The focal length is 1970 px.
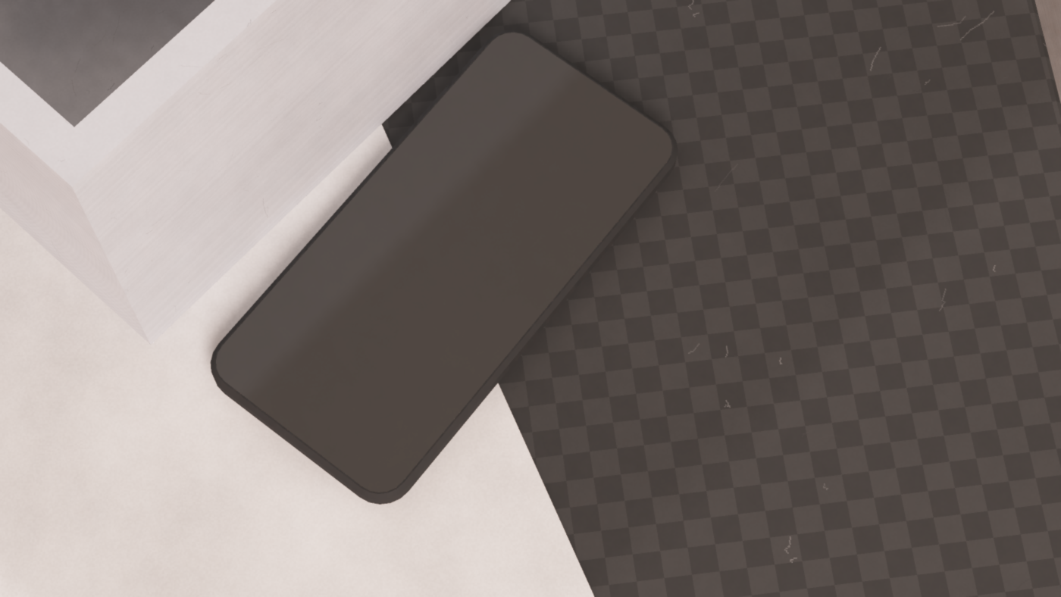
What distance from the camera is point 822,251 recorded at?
0.64 metres

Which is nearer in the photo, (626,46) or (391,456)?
(391,456)

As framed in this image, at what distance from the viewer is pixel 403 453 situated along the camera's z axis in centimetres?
60.7

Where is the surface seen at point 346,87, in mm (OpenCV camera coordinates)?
(-57, -66, 615)

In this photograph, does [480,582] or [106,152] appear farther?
[480,582]

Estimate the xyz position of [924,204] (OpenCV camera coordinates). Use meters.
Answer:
(0.130, -0.031, 0.649)

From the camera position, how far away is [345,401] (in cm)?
61.3

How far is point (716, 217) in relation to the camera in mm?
647

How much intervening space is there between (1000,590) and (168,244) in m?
0.27

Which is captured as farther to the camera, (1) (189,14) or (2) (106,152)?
(1) (189,14)

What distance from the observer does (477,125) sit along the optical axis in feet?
2.13

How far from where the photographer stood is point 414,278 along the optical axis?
0.63m

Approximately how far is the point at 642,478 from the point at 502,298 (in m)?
0.07

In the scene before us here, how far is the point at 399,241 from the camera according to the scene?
0.63 m

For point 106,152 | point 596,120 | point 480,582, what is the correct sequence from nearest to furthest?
point 106,152 < point 480,582 < point 596,120

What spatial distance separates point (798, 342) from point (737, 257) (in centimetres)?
3.4

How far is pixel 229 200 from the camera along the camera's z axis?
60.2cm

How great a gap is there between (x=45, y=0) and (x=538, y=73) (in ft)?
0.56

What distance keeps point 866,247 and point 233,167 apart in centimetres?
20.7

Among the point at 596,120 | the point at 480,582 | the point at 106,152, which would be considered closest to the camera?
the point at 106,152

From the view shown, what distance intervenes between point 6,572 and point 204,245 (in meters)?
0.12

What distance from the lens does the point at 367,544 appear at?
1.985ft

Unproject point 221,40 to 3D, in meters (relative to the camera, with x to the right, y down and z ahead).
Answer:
(-0.083, -0.070, 0.533)
